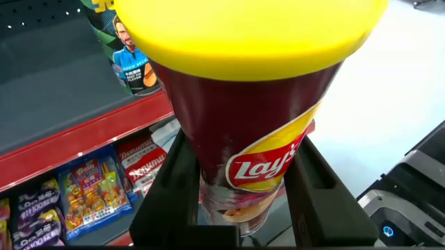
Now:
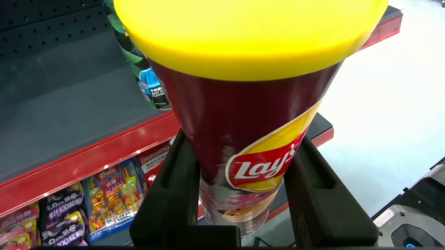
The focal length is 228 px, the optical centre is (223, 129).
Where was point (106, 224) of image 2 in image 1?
[84, 222]
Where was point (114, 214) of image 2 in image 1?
[92, 211]
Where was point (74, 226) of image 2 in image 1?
[49, 225]
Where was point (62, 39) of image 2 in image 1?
[31, 24]
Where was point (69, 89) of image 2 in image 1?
[38, 76]
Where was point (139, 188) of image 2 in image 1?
[119, 184]
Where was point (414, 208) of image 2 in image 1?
[391, 192]
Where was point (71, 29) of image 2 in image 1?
[41, 13]
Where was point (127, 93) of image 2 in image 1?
[102, 79]
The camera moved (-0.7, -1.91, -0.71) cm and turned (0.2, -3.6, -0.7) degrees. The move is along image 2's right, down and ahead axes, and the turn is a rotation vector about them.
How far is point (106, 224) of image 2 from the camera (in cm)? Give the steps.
In image 1: (84, 222)
Lens distortion: small
Without the rotation = (84, 222) rotated by (-0.2, 3.6, 0.7) degrees = (102, 218)
Parallax in y = 218 − 224 = -6 px, too small to triangulate
Estimated depth ≈ 60.4 cm
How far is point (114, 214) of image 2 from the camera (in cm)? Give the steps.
In image 1: (92, 211)
Lens distortion: small
Without the rotation = (92, 211) rotated by (-0.2, 3.6, 0.7) degrees = (109, 208)
Parallax in y = 208 − 214 = -6 px, too small to triangulate
Estimated depth ≈ 61.8 cm
